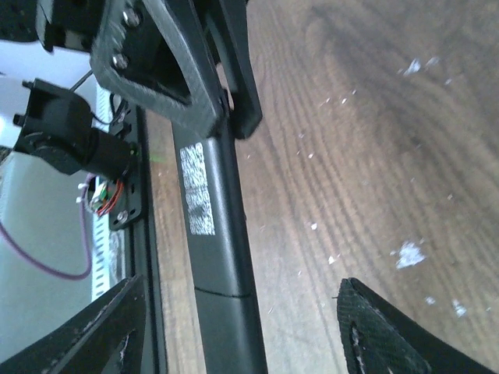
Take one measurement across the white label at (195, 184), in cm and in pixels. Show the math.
Actual size ≈ 4.1 cm
Edge pixels: (190, 146), (203, 235)
Size in pixels = √((203 - 190)² + (235 - 146)²) = 90 px
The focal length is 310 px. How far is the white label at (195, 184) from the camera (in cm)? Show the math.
Depth = focal length · actual size / size in pixels = 310 · 4.1 / 90 = 14.1 cm
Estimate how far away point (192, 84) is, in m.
0.118
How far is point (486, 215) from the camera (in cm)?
20.5
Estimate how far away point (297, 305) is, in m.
0.258
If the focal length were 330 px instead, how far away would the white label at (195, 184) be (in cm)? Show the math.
Depth = focal length · actual size / size in pixels = 330 · 4.1 / 90 = 15.0 cm
